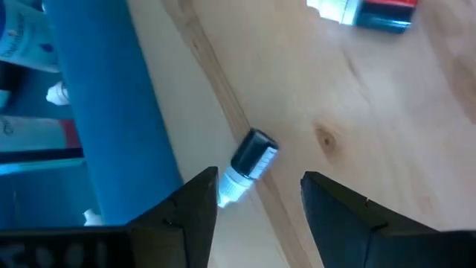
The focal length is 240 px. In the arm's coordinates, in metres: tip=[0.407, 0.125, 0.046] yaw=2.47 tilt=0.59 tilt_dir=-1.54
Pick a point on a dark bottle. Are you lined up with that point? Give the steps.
Dark bottle: pixel (249, 158)
Where the gripper would land: (279, 174)
Error right in the image ≈ -0.011 m
Error up in the image ≈ 0.009 m
Image right, in the arm's axes = (cos(yaw), sin(yaw)) = (cos(2.47), sin(2.47)) = (-0.783, 0.622)
Image up, in the arm's axes = (-sin(yaw), cos(yaw)) = (-0.622, -0.783)
Move = error right * image right + error up * image up = -0.011 * (-0.783, 0.622) + 0.009 * (-0.622, -0.783) = (0.003, -0.014) m
Target = tip + move = (0.407, 0.125) + (0.003, -0.014) = (0.410, 0.111) m
Length of the move = sqrt(0.003^2 + (-0.014)^2) = 0.014 m
Lined up (within 0.02 m)? 0.014 < 0.02, so yes
